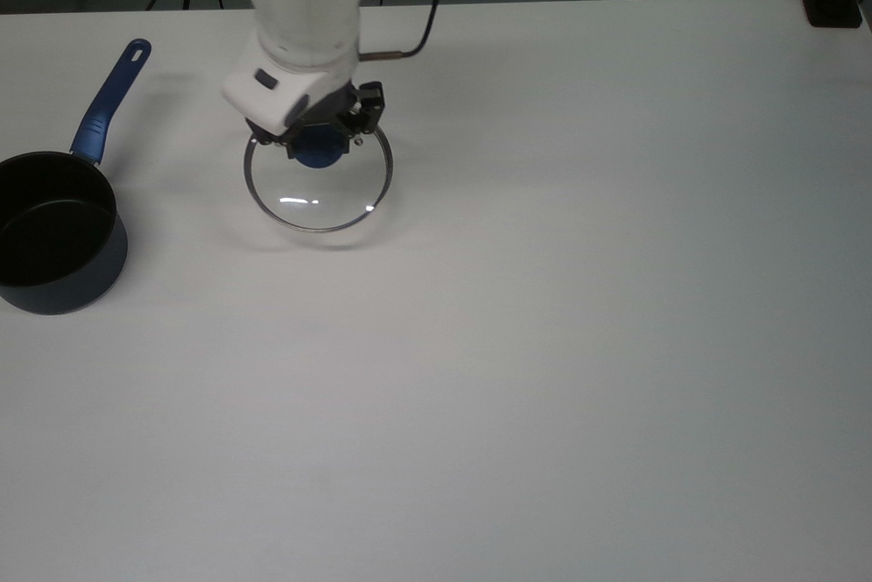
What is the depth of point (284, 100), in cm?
65.0
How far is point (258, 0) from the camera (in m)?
0.586
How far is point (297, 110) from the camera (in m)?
0.666
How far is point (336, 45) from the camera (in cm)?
63.0
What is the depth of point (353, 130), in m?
0.820
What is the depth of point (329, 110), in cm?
72.9
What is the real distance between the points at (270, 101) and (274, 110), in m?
0.009
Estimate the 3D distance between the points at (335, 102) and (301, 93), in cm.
7.5
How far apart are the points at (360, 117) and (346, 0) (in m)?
0.241
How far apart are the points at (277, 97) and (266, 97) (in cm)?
1.0
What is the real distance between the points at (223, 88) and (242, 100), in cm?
2.0
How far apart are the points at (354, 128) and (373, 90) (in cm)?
5.8
